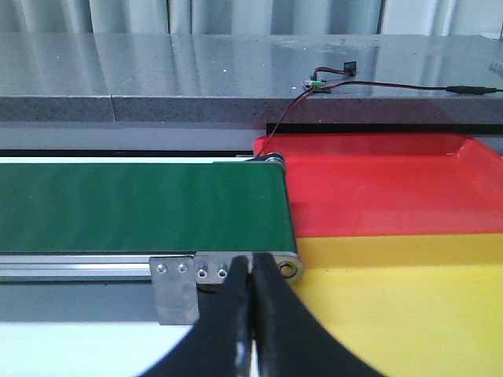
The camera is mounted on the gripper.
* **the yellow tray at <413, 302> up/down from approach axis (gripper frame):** down 6 inches
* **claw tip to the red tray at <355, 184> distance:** 17 inches
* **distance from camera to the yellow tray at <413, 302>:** 13 inches
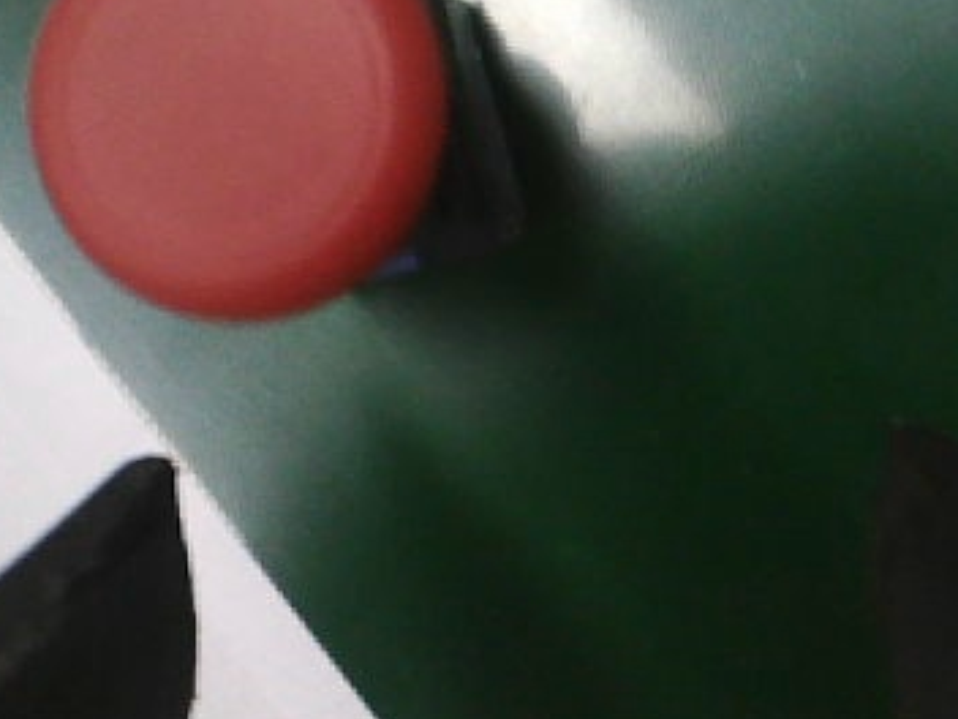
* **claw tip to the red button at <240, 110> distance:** 2 inches
